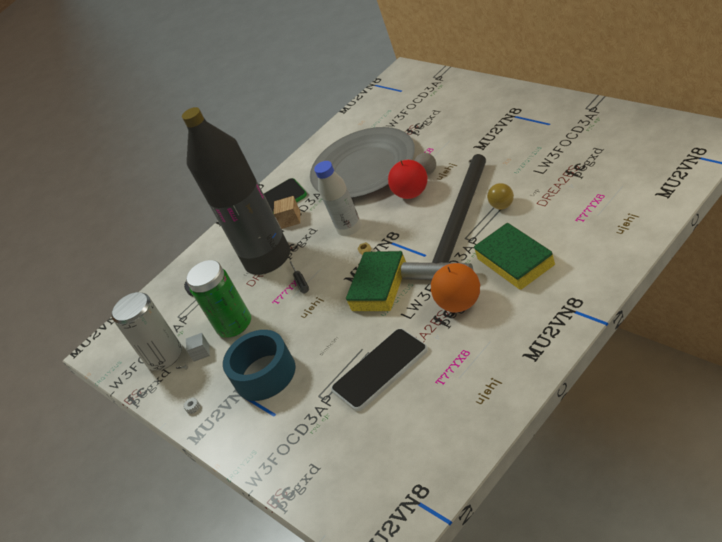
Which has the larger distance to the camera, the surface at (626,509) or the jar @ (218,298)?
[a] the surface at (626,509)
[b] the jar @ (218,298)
a
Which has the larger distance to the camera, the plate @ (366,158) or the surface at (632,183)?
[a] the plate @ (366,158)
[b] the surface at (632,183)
a
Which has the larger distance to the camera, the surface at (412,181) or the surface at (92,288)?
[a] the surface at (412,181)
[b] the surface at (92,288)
b
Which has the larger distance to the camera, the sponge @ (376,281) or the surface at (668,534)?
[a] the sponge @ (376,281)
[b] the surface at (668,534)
b
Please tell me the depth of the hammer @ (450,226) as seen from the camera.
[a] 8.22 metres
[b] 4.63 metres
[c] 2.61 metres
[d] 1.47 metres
d
